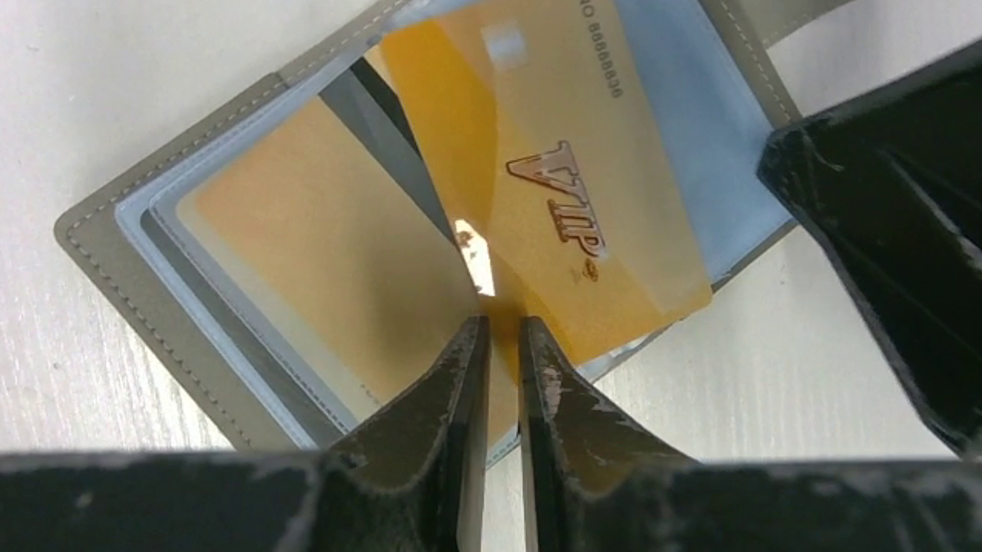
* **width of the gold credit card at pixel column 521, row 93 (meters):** 0.05
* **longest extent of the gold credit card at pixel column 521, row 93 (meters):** 0.08
